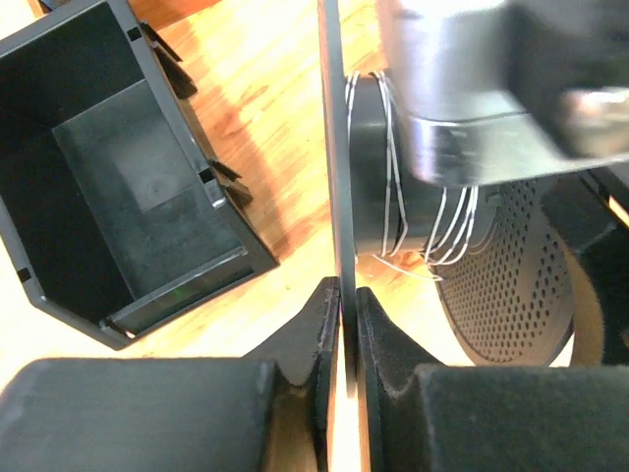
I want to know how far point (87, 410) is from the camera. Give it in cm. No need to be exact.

3 cm

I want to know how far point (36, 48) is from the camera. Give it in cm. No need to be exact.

26 cm

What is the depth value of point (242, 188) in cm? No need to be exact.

27 cm

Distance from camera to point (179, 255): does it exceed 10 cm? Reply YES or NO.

YES

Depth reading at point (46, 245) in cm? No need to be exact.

26 cm

